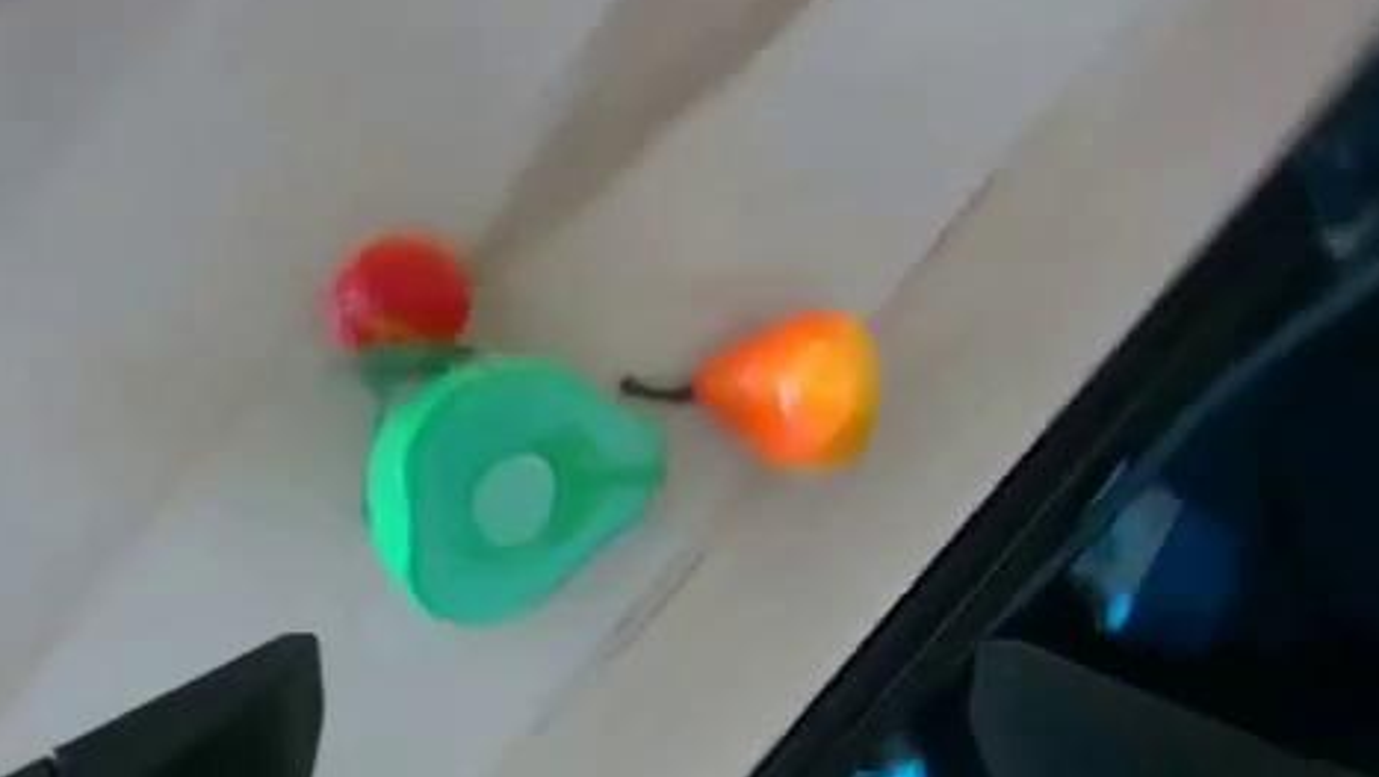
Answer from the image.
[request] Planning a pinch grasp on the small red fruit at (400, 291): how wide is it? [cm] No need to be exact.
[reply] Looks like 3 cm.
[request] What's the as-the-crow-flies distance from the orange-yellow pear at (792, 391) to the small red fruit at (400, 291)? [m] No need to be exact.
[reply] About 0.08 m.
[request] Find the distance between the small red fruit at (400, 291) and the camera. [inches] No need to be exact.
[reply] 7 in.
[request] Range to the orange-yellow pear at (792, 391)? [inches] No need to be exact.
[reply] The camera is 8 in from the orange-yellow pear at (792, 391).
